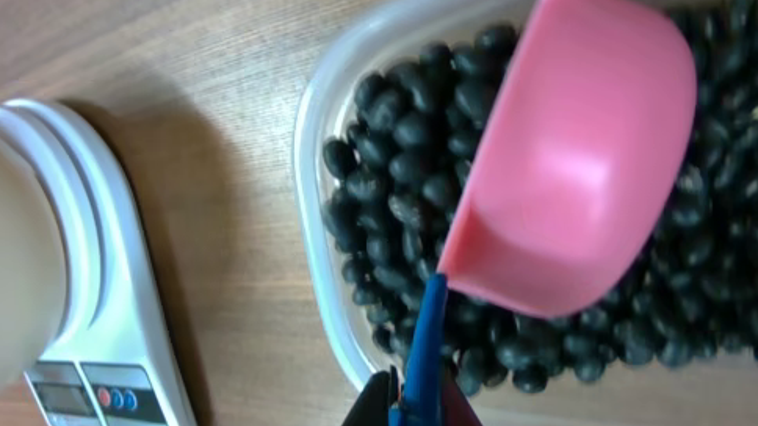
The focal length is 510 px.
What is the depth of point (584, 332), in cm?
13.7
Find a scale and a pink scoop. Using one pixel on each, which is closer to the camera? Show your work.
Scale: at (104, 381), depth ~ 30.4 cm
Pink scoop: at (588, 130), depth ~ 11.2 cm
Comparison: 11.2 < 30.4
Closer to the camera: pink scoop
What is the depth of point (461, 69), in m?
0.141
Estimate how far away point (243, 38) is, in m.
0.232
